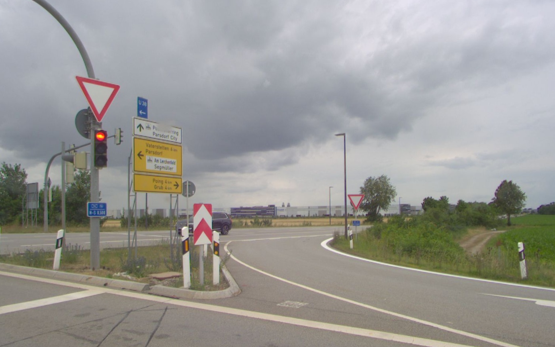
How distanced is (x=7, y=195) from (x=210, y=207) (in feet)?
132

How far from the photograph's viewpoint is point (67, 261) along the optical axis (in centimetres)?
1059

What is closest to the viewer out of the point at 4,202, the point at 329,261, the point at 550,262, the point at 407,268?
the point at 407,268

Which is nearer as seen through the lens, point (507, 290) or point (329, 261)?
point (507, 290)

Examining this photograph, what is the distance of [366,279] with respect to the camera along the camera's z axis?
943 cm

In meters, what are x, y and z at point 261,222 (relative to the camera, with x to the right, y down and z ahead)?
(-2.51, 7.42, 60.85)

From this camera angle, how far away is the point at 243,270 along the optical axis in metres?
10.1

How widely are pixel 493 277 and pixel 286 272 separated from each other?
19.5 ft

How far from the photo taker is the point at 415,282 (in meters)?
9.28

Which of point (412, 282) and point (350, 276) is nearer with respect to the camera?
point (412, 282)

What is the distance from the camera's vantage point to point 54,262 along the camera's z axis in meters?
9.53

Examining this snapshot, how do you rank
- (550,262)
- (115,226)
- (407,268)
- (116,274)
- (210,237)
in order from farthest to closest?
(115,226), (550,262), (407,268), (116,274), (210,237)

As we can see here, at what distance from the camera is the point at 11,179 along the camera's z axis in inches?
1553

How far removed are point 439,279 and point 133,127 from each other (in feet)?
31.7

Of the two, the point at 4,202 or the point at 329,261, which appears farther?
the point at 4,202

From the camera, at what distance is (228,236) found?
90.9ft

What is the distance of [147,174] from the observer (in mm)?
12563

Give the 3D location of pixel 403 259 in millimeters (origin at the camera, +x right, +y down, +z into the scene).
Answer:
(4844, 3220, 15108)

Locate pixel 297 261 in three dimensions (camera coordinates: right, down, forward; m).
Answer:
(0.68, 2.93, 13.35)

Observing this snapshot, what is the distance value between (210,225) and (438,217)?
4806cm

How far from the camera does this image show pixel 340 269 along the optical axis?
38.0ft

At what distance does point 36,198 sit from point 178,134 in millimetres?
23979

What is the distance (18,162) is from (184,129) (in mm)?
36017
